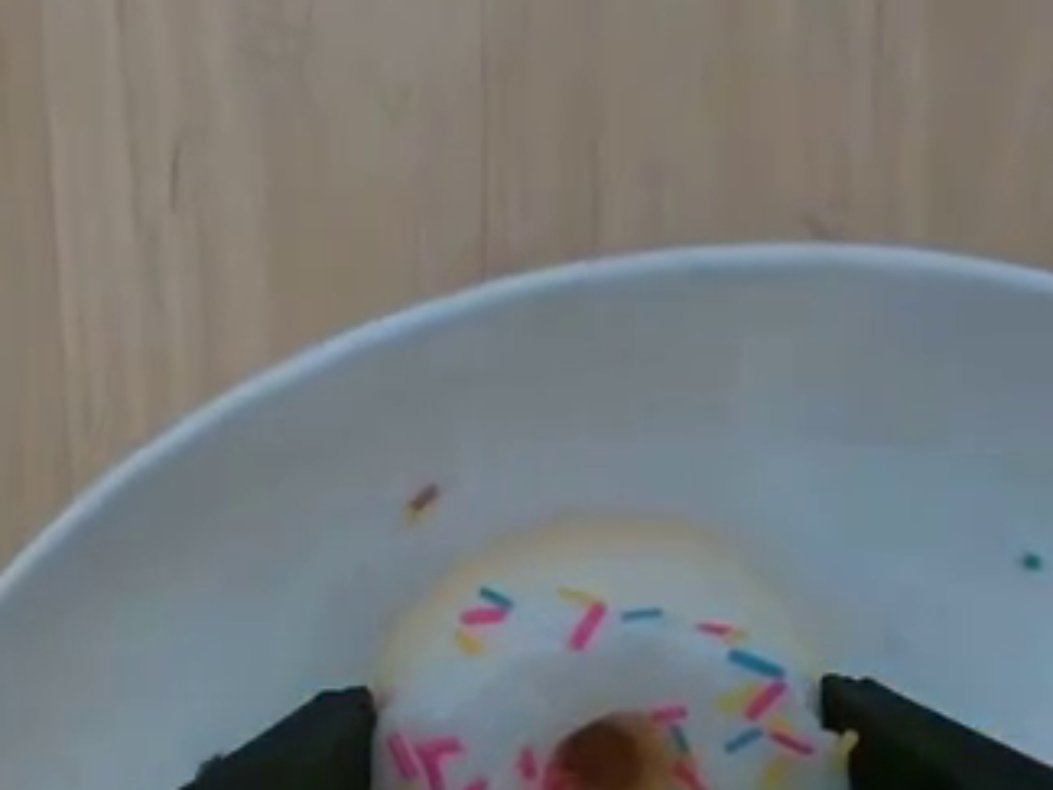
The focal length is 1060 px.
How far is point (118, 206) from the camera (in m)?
0.108
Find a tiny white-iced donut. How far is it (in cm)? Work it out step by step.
Pixel: (606, 755)
Opposite edges: (374, 762), (845, 782)
Size in pixels = sqrt((845 - 374)^2 + (782 - 762)^2) = 471 px
Actual size: about 4.2 cm
Depth = focal length * actual size / size in pixels = 1060 * 4.2 / 471 = 9.5 cm
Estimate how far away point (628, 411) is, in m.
0.104
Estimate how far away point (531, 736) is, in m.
0.094
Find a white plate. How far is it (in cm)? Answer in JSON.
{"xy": [924, 417], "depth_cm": 10.3}
